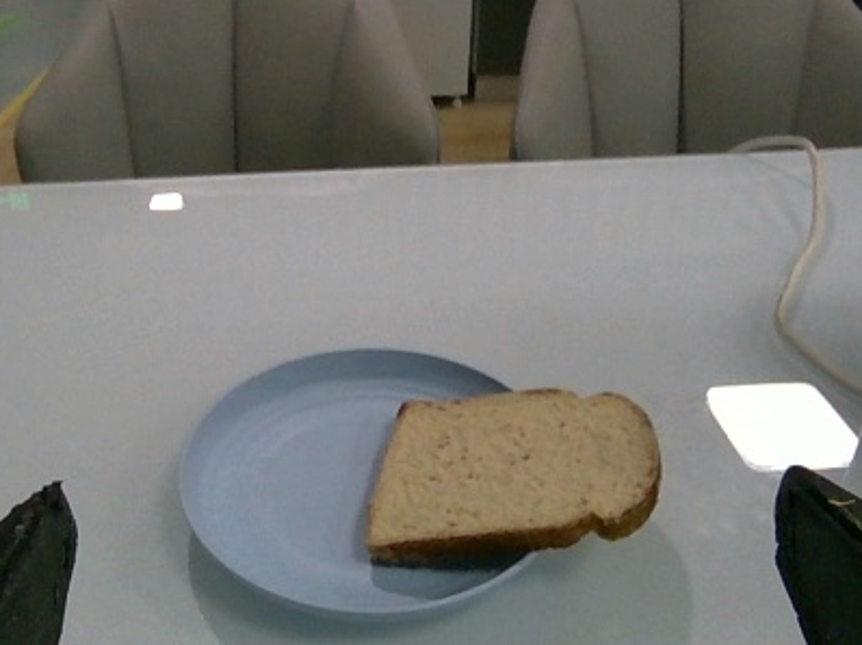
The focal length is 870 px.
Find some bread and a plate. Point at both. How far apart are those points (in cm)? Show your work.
Bread: pixel (510, 472), depth ≈ 41.8 cm
Plate: pixel (280, 462), depth ≈ 48.0 cm
Difference in the image plane ≈ 11.4 cm
Depth difference = 48.0 − 41.8 = 6.2 cm
Distance = √(difference in the image plane² + depth difference²) = √(11.4² + 6.2²) = 13.0 cm
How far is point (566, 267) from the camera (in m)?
0.67
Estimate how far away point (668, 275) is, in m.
0.65
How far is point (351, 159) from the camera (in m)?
0.99
